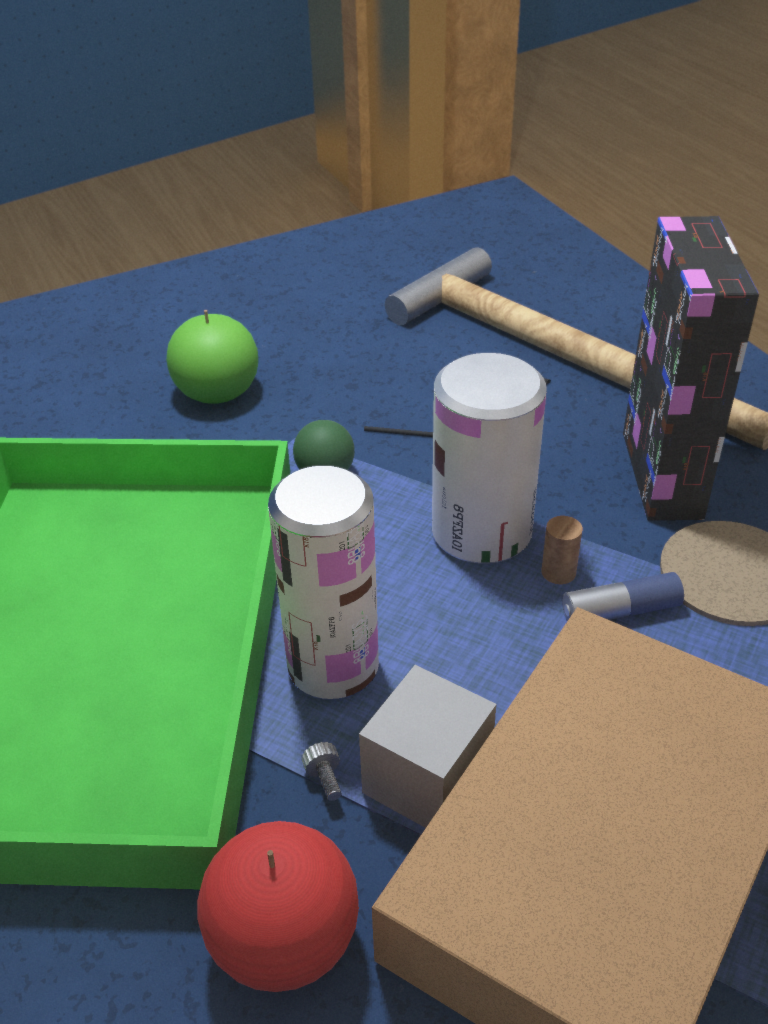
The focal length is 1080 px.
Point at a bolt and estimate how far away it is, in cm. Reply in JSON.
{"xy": [323, 767], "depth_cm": 56.2}
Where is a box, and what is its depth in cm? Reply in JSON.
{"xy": [687, 364], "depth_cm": 63.7}
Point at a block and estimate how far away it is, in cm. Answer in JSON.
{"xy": [422, 743], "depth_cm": 52.6}
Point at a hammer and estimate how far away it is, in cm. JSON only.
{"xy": [538, 330], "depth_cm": 86.1}
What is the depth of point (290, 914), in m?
0.452
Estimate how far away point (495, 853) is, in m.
0.481
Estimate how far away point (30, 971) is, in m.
0.498
